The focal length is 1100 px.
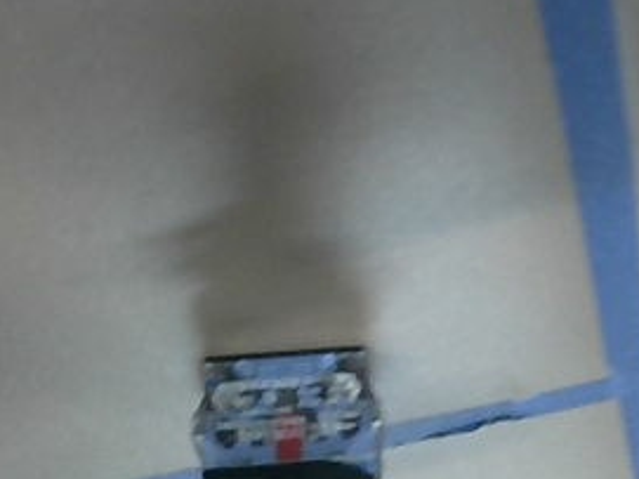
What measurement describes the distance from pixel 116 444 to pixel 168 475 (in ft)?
0.061

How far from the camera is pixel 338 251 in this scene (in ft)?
0.640

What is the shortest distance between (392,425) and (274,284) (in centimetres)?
6.0

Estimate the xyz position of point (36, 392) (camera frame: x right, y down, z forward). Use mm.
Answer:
(-58, 31, 226)

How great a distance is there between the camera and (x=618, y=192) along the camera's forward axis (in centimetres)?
18.6

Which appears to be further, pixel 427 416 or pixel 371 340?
pixel 427 416

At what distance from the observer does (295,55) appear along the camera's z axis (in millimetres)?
160

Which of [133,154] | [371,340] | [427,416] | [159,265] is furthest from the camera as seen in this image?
[427,416]

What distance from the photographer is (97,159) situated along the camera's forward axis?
0.572 ft

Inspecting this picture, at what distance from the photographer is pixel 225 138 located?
0.172 meters

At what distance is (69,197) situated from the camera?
18.1 cm

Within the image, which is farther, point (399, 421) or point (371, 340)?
point (399, 421)

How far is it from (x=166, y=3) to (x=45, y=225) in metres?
0.052

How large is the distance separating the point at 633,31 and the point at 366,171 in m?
0.046

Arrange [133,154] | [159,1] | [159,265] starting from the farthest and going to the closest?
[159,265] → [133,154] → [159,1]

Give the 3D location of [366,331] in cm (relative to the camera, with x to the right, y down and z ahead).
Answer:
(0.9, 1.8, 21.6)

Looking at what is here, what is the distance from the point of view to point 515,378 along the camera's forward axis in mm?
233

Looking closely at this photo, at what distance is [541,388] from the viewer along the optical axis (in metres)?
0.237

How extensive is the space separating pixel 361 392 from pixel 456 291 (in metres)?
0.032

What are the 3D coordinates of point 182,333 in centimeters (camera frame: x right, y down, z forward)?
(-2.6, 1.8, 21.3)

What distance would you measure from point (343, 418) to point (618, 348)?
0.059 m

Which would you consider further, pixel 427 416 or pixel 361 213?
pixel 427 416

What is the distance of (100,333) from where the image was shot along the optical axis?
8.33 inches
